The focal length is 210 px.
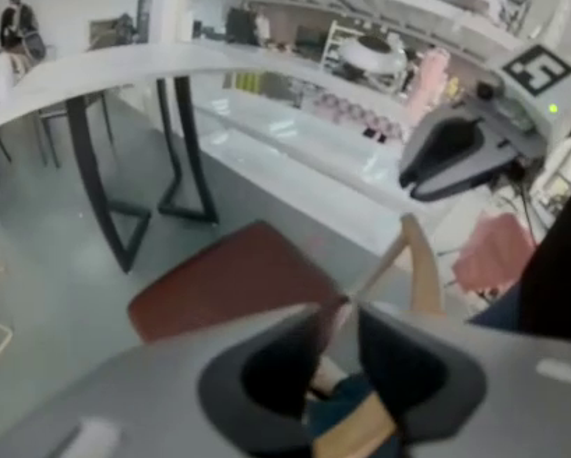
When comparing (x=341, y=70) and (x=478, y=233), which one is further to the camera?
(x=478, y=233)

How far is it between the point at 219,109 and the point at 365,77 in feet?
3.33

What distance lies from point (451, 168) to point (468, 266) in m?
1.26

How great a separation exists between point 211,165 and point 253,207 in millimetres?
498

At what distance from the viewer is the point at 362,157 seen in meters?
1.08

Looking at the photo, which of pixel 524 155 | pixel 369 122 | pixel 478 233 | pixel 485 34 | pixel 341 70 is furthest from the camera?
pixel 369 122

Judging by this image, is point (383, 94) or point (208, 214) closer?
point (383, 94)

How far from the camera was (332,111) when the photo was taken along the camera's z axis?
1.73 m

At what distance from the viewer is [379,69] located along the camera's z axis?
69.8 centimetres

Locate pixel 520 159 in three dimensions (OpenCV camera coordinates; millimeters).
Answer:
(184, -51, 96)

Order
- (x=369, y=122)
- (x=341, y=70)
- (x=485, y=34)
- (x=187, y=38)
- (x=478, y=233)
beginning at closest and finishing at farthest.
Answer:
(x=485, y=34), (x=341, y=70), (x=478, y=233), (x=187, y=38), (x=369, y=122)

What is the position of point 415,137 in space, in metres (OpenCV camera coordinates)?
(0.122, -0.087, 0.163)

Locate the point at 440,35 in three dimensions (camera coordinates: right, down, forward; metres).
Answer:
(0.751, -1.004, 0.614)

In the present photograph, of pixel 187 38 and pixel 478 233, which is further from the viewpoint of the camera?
pixel 187 38

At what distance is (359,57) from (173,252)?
119.1 cm

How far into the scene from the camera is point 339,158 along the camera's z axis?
1036 mm

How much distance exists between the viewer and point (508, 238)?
63.9cm

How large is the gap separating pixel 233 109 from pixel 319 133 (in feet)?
2.10

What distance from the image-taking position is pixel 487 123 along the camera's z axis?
114mm

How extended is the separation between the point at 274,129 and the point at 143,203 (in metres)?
0.85

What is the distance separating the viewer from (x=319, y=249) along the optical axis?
1.09 m

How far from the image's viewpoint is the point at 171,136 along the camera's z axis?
972 millimetres

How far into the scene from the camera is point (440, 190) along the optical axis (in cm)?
13.4
